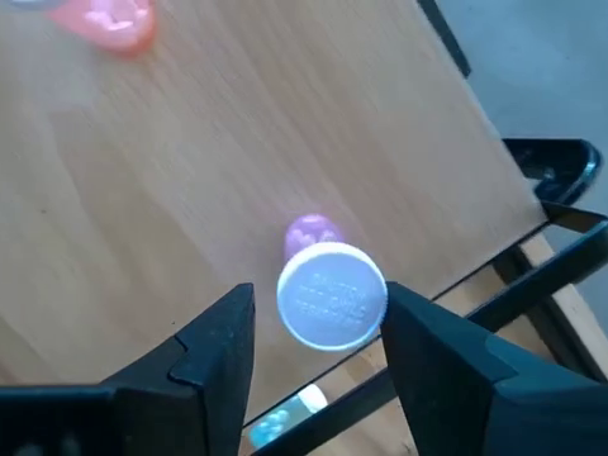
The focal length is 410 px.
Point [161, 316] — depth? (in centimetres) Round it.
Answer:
16
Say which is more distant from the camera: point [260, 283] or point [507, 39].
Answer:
point [507, 39]
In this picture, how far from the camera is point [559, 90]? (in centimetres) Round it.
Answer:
113
